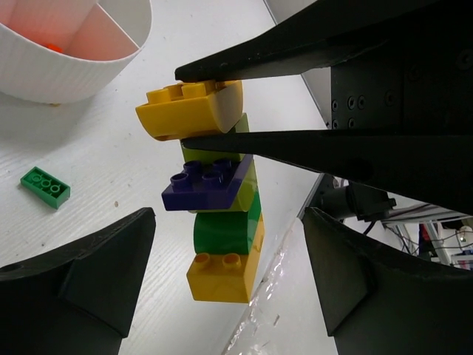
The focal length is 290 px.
Is the small green flat brick at (44,186)'s width bigger than 40mm? (yes/no)
=> No
How far is the small green flat brick at (44,186) from me, looking through this camera, in mm?
=> Looking through the camera, the small green flat brick at (44,186) is about 228mm away.
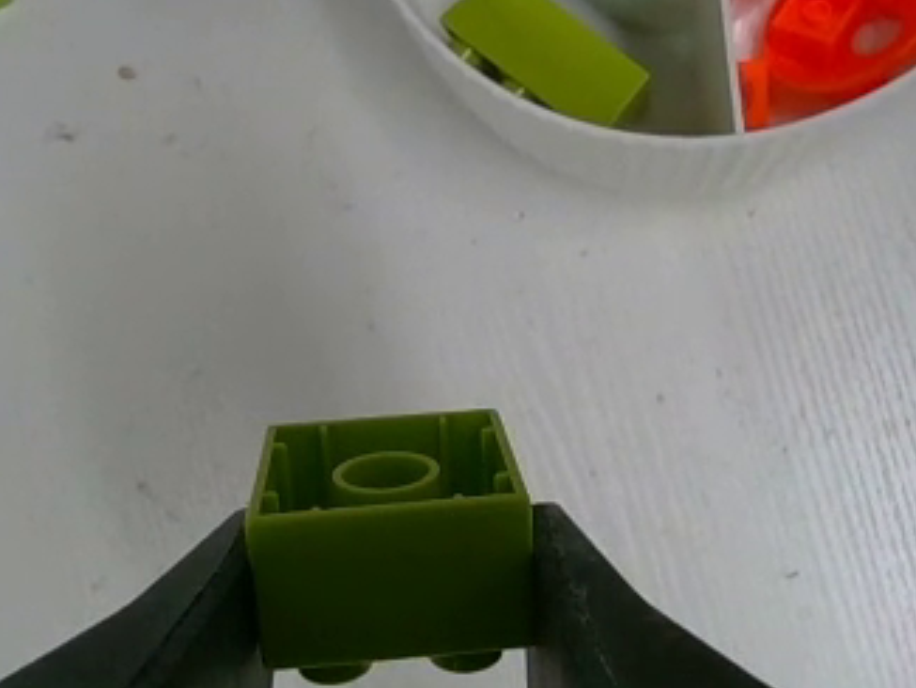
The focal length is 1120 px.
Is the lime-green brick at (387,537)'s width bigger than 50mm? (yes/no)
=> No
How far is the lime-green brick at (387,537) from me, looking through this camera, in mm?
=> Looking through the camera, the lime-green brick at (387,537) is about 124mm away.
